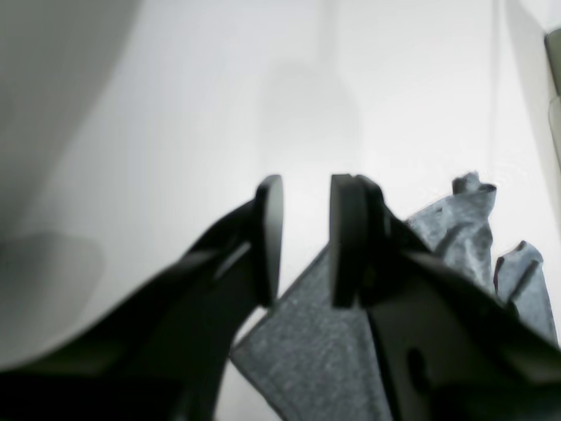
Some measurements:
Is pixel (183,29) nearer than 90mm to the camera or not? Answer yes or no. no
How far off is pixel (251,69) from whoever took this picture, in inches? about 9.1in
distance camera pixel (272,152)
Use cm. about 23.2cm
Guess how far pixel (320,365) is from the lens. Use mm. about 233mm
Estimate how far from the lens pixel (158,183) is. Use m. about 0.193m
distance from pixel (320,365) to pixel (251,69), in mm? about 222mm
